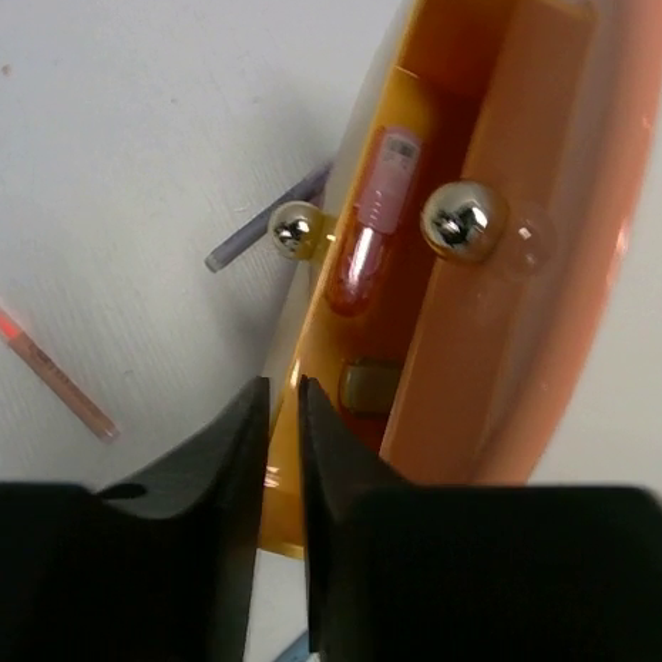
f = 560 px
- Do you know how wide the small shiny metal knob at (464, 217) is in mm? Return JSON.
- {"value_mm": 22}
